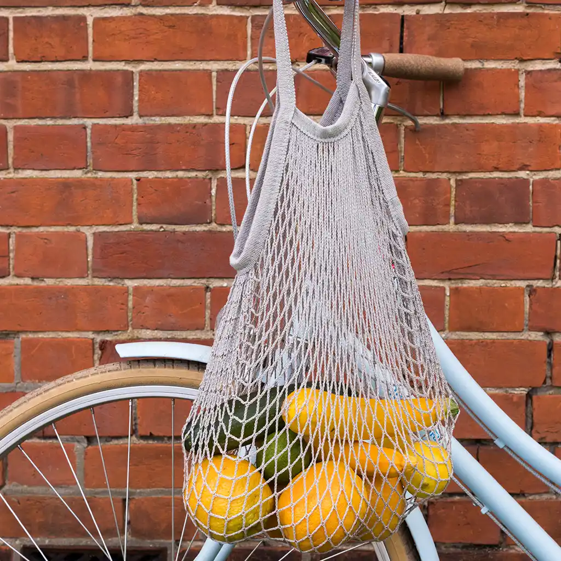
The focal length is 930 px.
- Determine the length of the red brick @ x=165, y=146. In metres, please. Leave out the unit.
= 0.22
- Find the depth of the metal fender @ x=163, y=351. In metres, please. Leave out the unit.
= 1.12
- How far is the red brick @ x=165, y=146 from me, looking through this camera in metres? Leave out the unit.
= 1.35
